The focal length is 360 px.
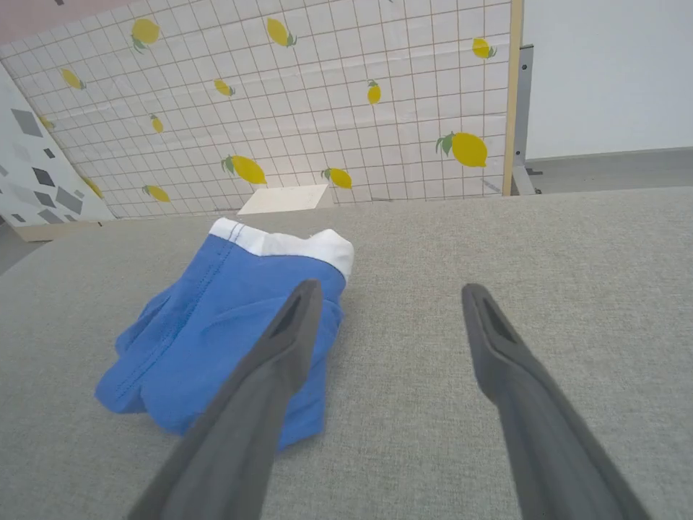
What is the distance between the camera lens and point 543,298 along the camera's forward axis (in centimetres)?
24.4

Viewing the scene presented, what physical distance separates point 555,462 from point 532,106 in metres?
1.031

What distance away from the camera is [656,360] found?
0.189 meters

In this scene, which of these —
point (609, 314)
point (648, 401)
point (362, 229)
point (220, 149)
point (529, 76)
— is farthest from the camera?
point (220, 149)

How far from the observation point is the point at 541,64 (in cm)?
81.5

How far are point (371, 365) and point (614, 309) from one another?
16.8 centimetres

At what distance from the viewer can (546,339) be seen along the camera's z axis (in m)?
0.218

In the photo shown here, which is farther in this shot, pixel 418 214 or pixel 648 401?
pixel 418 214

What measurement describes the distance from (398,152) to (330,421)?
0.762 metres

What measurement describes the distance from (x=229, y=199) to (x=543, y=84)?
0.923 meters

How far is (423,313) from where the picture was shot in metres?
0.261

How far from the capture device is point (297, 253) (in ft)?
0.801

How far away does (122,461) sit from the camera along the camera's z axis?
0.232 meters

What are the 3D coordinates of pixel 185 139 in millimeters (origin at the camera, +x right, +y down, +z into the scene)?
(-437, -328, 1004)

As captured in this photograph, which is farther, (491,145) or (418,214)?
(491,145)

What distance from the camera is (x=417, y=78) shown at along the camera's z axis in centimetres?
75.1

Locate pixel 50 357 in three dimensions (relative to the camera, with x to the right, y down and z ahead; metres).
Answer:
(-0.261, 0.087, 0.329)

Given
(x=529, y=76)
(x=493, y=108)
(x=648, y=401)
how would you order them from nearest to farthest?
(x=648, y=401) < (x=493, y=108) < (x=529, y=76)

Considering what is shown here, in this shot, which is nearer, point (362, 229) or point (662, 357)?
point (662, 357)

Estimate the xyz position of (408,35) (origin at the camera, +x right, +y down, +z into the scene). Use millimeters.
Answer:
(126, -454, 702)

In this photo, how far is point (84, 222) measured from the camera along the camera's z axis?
132.4cm

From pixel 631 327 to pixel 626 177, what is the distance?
974mm

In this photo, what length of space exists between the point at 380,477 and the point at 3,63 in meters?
1.375
